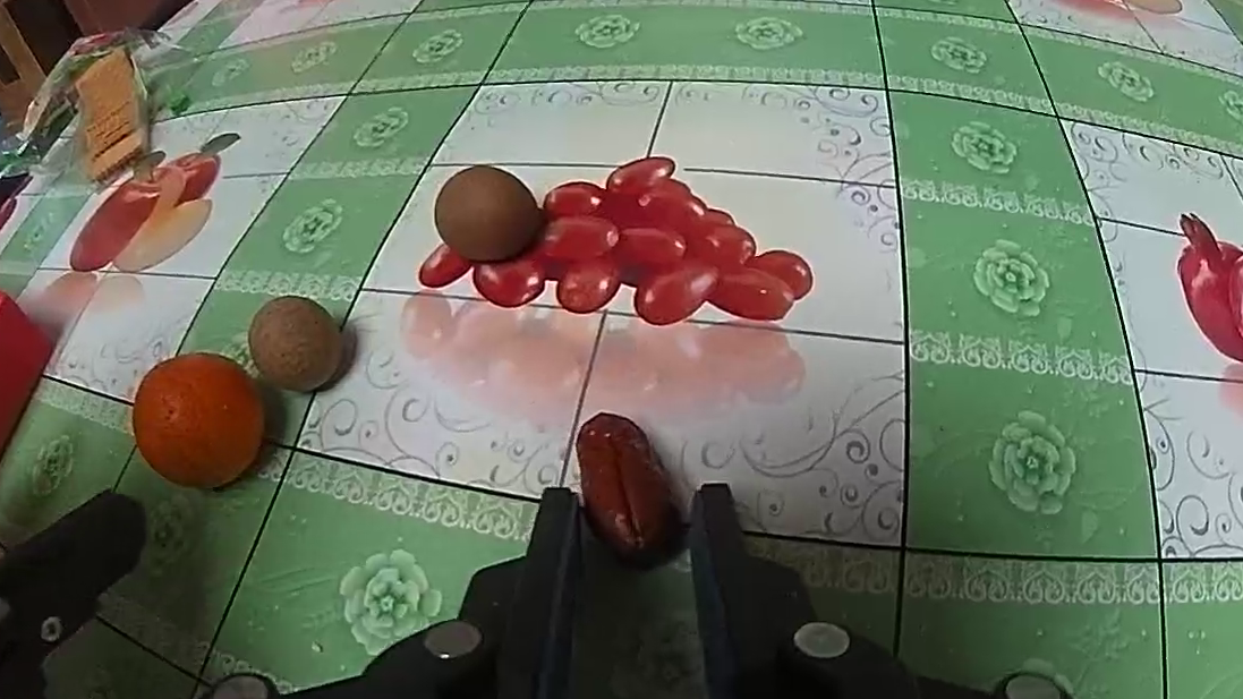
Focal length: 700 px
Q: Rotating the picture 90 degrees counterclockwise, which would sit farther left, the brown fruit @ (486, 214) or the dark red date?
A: the brown fruit
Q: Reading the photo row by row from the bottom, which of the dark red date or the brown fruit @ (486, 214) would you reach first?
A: the dark red date
